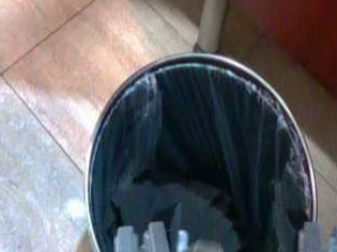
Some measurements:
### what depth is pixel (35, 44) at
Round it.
65 cm

